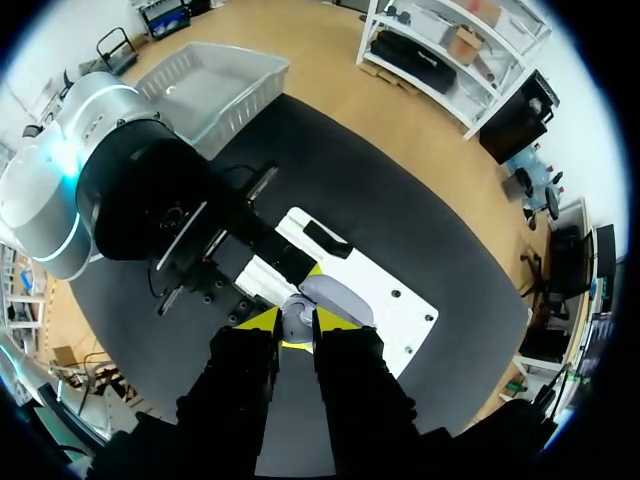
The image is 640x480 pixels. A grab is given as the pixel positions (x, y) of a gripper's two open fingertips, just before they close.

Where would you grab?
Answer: [[316, 254], [334, 229]]

